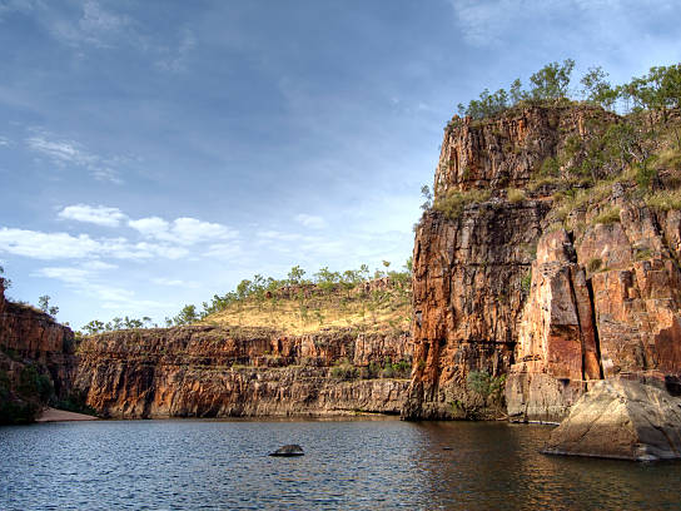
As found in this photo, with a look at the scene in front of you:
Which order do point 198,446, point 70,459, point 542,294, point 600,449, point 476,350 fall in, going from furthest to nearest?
1. point 476,350
2. point 542,294
3. point 198,446
4. point 70,459
5. point 600,449

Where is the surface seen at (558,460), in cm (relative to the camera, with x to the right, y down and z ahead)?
(1237, 1159, 3065)

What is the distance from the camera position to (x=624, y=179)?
6239 centimetres

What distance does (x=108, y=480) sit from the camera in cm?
3166

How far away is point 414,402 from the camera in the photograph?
72681mm

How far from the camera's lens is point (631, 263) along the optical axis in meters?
52.1

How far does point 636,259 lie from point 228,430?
52.0 m

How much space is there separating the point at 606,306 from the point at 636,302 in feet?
9.65

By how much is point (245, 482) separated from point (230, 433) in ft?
120

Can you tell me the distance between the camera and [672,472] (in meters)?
25.7

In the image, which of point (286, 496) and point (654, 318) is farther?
point (654, 318)

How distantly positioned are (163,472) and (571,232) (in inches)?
2004

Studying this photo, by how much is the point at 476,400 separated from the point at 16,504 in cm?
5397

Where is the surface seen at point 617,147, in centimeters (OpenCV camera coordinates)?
(3822, -1491, 7447)

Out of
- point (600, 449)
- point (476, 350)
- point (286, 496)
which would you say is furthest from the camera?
point (476, 350)

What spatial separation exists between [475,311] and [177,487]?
166ft

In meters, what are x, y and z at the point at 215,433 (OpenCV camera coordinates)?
(-14.52, 20.83, 64.06)

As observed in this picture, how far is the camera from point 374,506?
885 inches

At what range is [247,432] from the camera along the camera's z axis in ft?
214

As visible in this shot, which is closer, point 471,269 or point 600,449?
point 600,449

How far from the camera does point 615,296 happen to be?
2015 inches

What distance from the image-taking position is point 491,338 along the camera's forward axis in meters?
70.0
